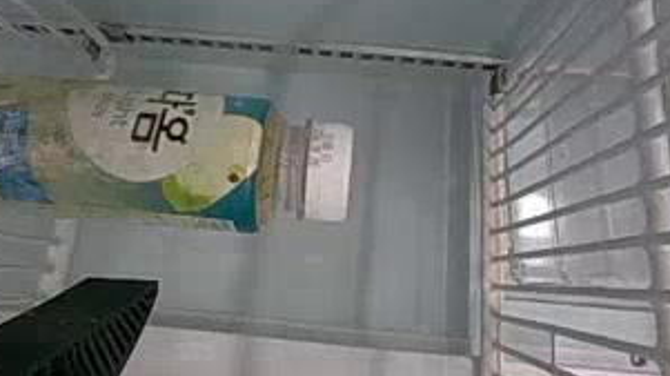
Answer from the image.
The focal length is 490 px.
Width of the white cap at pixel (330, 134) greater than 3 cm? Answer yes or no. No.
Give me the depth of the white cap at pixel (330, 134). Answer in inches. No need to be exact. 7 in.
